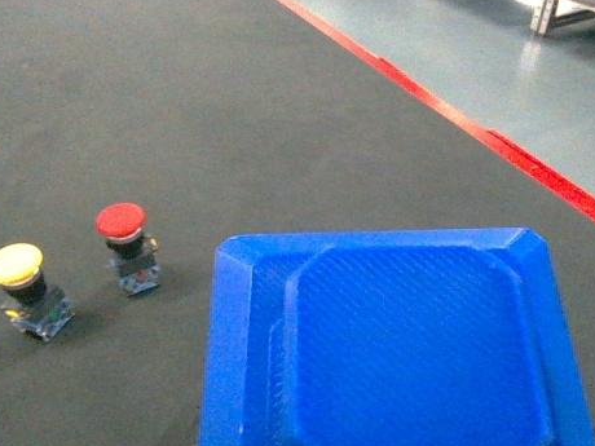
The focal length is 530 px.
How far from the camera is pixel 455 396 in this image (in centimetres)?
5.9

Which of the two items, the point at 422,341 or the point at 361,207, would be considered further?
the point at 361,207

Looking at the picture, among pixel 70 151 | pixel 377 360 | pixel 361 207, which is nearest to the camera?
pixel 377 360

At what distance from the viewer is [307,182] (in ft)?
1.99

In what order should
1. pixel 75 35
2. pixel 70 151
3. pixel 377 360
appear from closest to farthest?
pixel 377 360
pixel 70 151
pixel 75 35

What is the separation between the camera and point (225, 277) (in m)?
0.07

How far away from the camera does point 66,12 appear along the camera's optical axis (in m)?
1.08

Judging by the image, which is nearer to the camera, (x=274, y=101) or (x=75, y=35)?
(x=274, y=101)

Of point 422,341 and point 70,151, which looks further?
point 70,151

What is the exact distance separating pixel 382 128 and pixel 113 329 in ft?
1.42

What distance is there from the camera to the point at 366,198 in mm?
581

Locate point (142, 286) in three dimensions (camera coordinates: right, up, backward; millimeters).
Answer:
(-136, -57, -468)

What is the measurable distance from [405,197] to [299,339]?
0.54 meters

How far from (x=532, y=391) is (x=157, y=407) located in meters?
0.37

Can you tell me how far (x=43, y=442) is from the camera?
365 mm

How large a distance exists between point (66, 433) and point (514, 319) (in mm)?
387

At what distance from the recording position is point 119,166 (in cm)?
64.5

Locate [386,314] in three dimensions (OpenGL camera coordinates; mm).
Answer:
(11, -11, -64)

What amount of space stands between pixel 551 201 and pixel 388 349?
578mm

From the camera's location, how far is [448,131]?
2.282ft

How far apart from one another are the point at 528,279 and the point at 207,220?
1.657 feet

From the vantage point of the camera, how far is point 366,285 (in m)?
0.07

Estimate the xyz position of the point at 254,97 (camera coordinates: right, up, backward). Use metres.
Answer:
(-0.062, 0.183, -0.785)
